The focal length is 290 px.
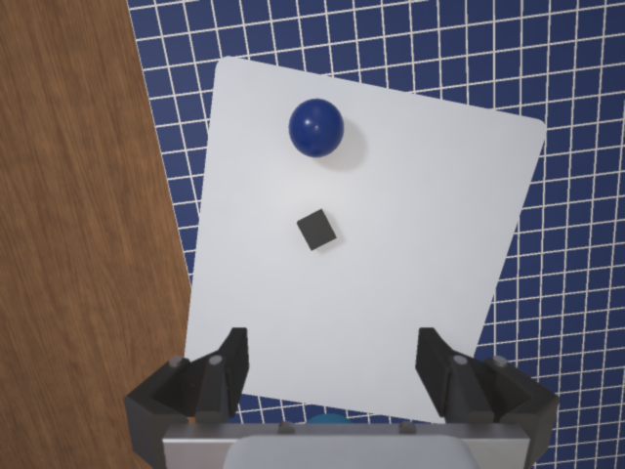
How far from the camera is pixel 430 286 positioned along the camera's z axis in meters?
0.36

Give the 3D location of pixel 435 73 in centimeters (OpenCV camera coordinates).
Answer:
(13.2, -17.3, 31.2)

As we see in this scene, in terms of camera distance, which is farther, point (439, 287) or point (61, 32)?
point (61, 32)

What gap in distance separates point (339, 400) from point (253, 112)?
378mm

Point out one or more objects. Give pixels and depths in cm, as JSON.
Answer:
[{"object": "block", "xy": [316, 230], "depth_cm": 32.7}, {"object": "ball", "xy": [315, 128], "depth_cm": 26.9}]

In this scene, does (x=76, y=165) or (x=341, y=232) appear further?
(x=76, y=165)

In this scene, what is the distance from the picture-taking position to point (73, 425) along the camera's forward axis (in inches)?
44.51

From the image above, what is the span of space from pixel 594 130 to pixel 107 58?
3.798ft

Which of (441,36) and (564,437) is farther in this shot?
(564,437)

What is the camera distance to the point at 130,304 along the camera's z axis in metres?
1.03

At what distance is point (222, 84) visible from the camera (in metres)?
0.31

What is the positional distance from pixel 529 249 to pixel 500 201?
0.238 feet

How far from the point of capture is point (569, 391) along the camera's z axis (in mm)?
393

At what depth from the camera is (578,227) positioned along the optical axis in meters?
0.35

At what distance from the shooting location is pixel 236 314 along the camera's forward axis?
0.37 m

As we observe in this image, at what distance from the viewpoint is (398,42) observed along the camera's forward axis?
30.6 centimetres

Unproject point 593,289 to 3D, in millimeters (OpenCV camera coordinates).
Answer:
(352, 69, 364)

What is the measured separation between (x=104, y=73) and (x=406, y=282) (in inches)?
41.90
